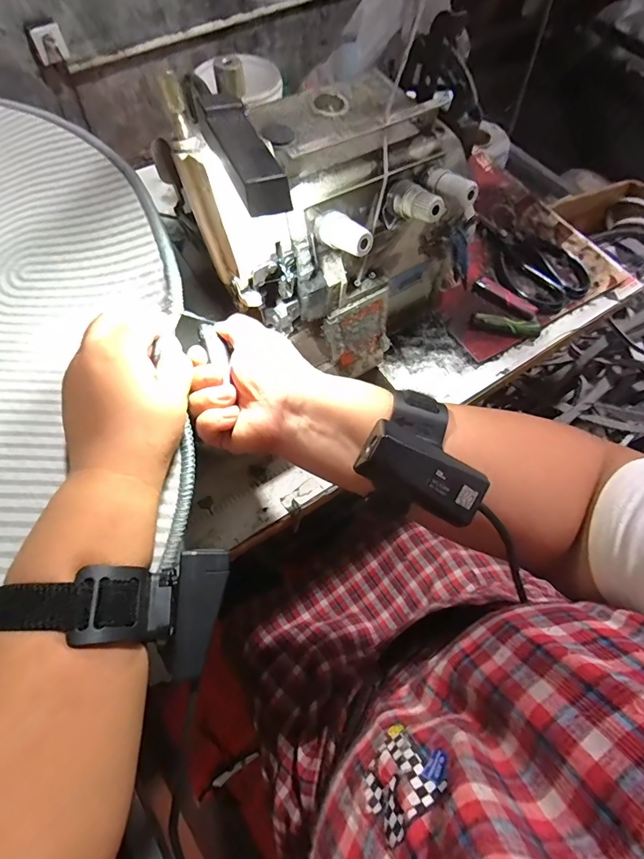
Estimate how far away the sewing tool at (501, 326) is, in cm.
48.9
